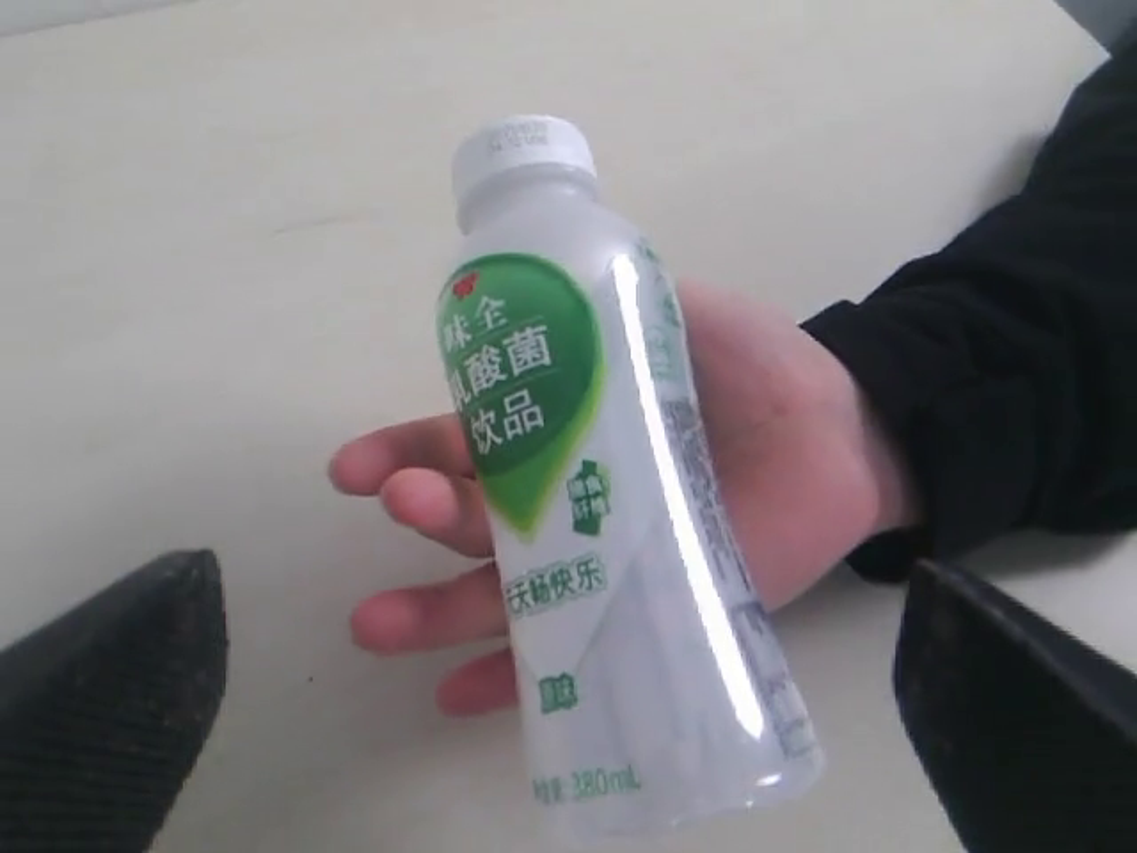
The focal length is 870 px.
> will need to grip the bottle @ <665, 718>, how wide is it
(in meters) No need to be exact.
My estimate is 0.05 m.
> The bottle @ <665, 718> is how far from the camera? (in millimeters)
160 mm from the camera.
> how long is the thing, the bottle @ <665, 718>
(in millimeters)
Best guess, 155 mm.
